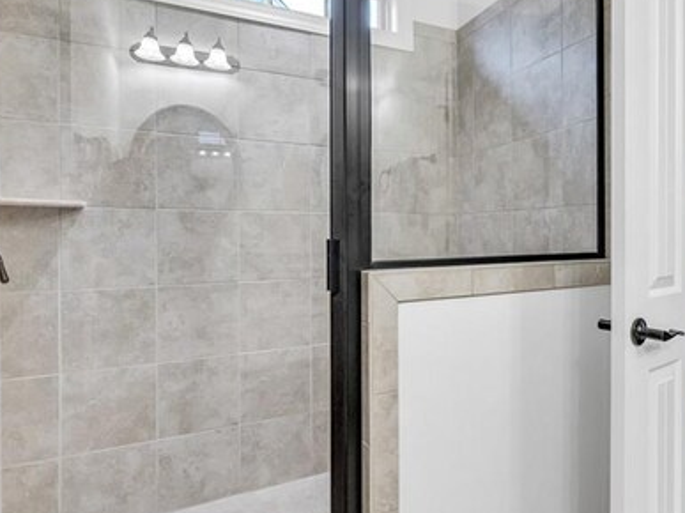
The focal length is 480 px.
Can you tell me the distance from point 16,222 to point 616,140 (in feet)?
6.34

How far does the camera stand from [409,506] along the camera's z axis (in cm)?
123

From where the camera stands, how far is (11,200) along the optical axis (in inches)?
66.8

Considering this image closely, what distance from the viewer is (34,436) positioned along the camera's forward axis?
78.6 inches

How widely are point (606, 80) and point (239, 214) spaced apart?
158 centimetres

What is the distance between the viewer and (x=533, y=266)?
52.5 inches

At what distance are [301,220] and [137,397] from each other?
970 millimetres

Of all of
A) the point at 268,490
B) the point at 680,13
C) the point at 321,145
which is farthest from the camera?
the point at 268,490

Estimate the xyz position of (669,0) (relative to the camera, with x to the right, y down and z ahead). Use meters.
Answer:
(0.83, -0.65, 1.08)

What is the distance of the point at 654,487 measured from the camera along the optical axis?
1.12 metres

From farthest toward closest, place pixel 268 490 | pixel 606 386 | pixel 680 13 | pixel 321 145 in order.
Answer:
1. pixel 268 490
2. pixel 321 145
3. pixel 606 386
4. pixel 680 13

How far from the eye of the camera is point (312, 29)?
188 centimetres

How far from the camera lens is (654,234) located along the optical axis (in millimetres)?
1059

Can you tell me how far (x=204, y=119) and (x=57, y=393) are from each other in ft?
3.89

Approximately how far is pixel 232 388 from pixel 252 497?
473 mm

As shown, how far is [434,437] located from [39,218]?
160 centimetres

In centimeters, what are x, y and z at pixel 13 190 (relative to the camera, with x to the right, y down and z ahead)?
(-105, -22, 179)

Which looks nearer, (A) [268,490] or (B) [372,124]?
(B) [372,124]

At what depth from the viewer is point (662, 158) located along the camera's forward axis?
42.5 inches

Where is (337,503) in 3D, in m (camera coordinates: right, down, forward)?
(0.00, 0.61, 1.25)

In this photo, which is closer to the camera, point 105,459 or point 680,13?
point 680,13

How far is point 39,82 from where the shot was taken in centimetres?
190
